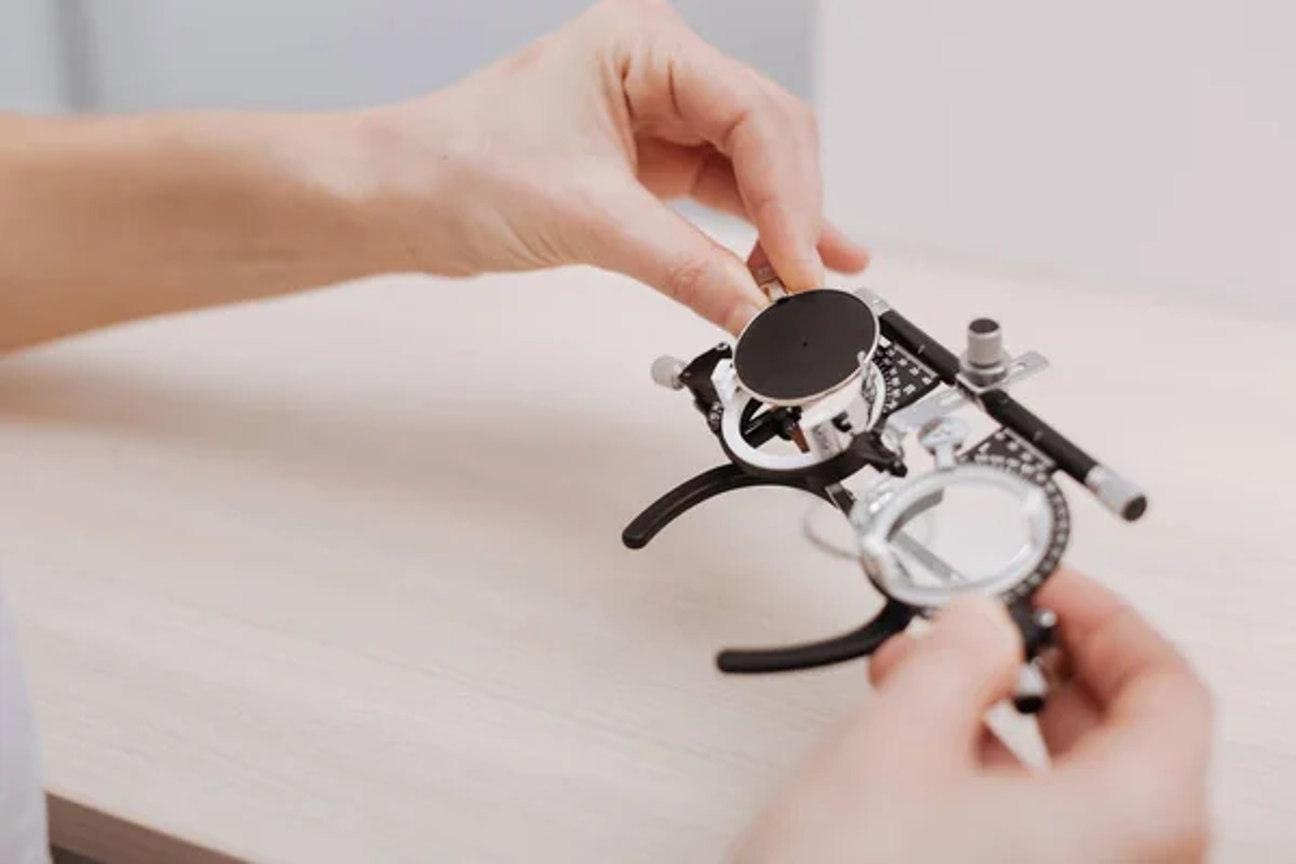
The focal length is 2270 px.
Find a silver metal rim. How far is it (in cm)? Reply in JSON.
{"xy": [921, 500], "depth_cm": 54.7}
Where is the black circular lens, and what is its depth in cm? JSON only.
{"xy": [804, 346], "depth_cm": 58.8}
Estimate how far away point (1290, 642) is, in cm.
60.2
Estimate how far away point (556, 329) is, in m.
0.772
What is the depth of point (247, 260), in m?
0.747
